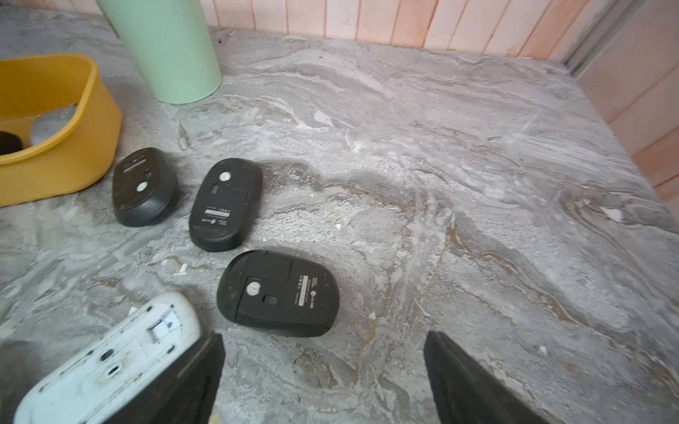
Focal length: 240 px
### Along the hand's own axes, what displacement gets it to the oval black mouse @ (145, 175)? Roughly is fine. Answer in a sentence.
I'd say 7 inches left, 0 inches up and 6 inches forward.

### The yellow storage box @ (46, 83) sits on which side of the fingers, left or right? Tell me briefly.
Looks like left.

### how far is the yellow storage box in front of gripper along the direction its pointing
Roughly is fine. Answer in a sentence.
That'd be 10 inches.

